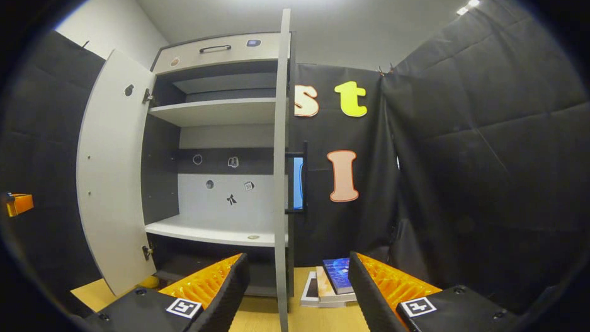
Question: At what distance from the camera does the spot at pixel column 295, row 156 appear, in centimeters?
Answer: Around 31.3 centimeters

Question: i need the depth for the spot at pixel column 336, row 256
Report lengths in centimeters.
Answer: Around 106.9 centimeters

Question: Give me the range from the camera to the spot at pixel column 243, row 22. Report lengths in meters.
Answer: Around 1.238 meters

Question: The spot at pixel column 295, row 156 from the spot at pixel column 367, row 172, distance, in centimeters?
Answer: Around 92.4 centimeters

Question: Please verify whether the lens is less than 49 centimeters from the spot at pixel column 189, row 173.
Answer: No

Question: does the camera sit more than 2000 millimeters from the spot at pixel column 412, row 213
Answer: No

